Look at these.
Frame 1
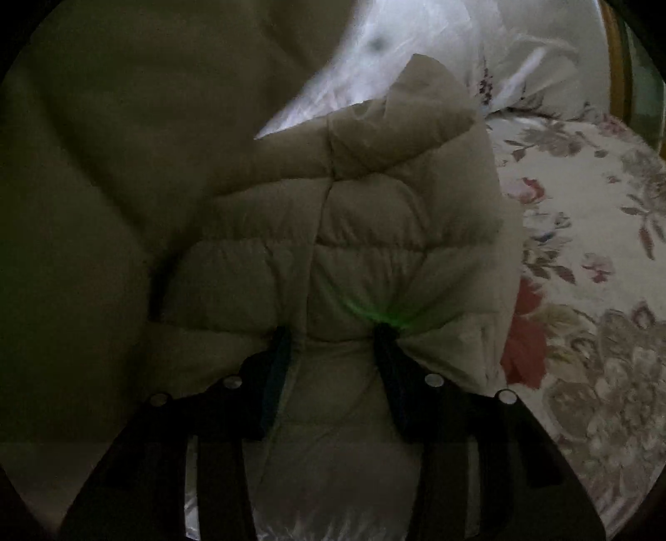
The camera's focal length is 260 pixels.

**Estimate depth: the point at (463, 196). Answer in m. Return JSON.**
{"value_m": 0.097}

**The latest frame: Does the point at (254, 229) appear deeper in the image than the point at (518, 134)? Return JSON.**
{"value": false}

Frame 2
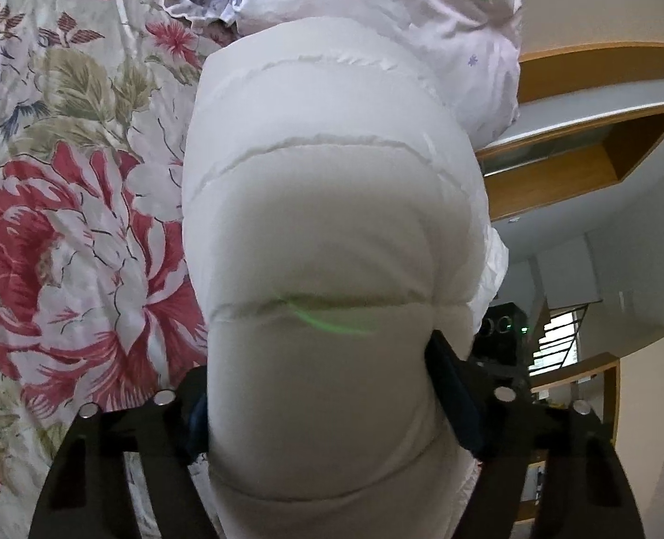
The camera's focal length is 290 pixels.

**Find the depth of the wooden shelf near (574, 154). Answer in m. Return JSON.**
{"value_m": 1.160}

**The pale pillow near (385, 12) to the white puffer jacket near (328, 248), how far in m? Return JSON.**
{"value_m": 0.257}

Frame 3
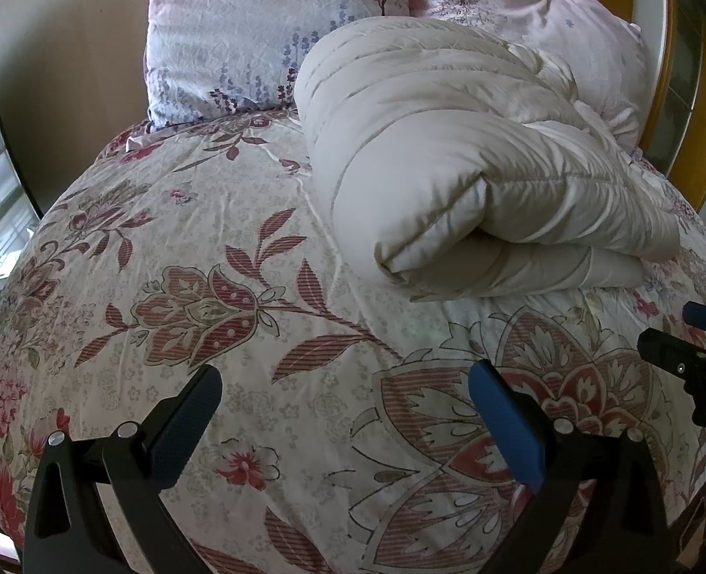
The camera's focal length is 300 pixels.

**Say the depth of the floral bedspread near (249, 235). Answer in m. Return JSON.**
{"value_m": 0.177}

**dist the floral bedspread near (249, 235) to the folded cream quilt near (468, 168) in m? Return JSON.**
{"value_m": 0.143}

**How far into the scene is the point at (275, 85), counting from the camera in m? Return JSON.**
{"value_m": 0.302}

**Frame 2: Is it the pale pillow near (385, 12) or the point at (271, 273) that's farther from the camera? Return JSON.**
{"value": "pale pillow near (385, 12)"}

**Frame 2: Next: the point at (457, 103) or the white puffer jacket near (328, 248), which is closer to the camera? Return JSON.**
{"value": "white puffer jacket near (328, 248)"}

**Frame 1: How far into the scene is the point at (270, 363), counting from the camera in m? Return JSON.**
{"value_m": 0.087}

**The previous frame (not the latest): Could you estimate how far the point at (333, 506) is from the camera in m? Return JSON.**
{"value_m": 0.066}

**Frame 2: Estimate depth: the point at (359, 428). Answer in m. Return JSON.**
{"value_m": 0.072}

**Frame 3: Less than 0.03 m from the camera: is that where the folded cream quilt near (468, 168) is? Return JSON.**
{"value": false}

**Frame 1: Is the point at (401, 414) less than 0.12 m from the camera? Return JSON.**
{"value": true}

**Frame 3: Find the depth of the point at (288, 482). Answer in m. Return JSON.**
{"value_m": 0.092}

